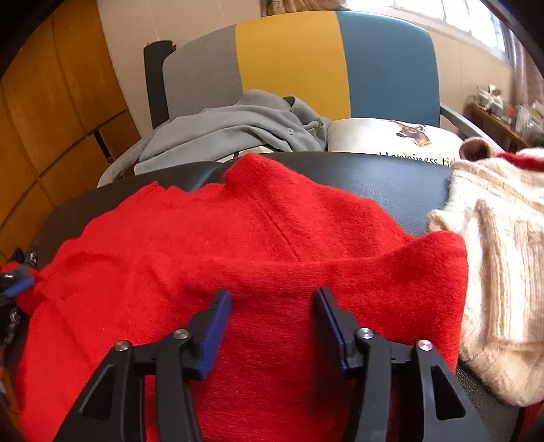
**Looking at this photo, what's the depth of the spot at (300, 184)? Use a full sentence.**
The z-distance from the camera to the spot at (300, 184) is 18.2 centimeters.

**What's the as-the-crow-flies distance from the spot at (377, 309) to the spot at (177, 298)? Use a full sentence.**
The vector from the spot at (377, 309) to the spot at (177, 298) has a length of 12.3 centimeters.

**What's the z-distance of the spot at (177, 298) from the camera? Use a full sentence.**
The depth of the spot at (177, 298) is 12.7 centimeters.

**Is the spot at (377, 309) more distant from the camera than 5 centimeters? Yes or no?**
Yes.

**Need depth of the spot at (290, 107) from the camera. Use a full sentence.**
The spot at (290, 107) sits 54.8 centimeters from the camera.

